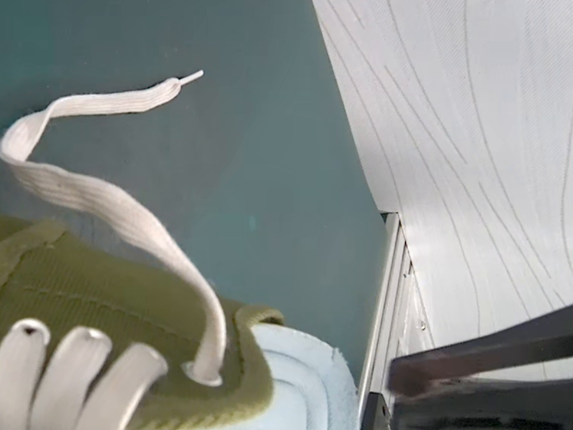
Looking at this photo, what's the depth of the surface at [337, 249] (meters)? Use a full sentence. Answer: The surface at [337, 249] appears at a camera distance of 0.46 m.
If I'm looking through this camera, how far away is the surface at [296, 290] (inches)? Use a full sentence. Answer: Seen from the camera, the surface at [296, 290] lies at a depth of 15 in.
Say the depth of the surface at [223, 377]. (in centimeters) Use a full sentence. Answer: The camera sees the surface at [223, 377] at a depth of 11 cm.
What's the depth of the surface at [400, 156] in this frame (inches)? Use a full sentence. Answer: The distance from the camera to the surface at [400, 156] is 23 in.
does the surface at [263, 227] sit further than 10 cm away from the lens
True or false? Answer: True.
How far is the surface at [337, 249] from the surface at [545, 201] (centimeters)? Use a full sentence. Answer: Measured in 3D, the distance from the surface at [337, 249] to the surface at [545, 201] is 24 cm.
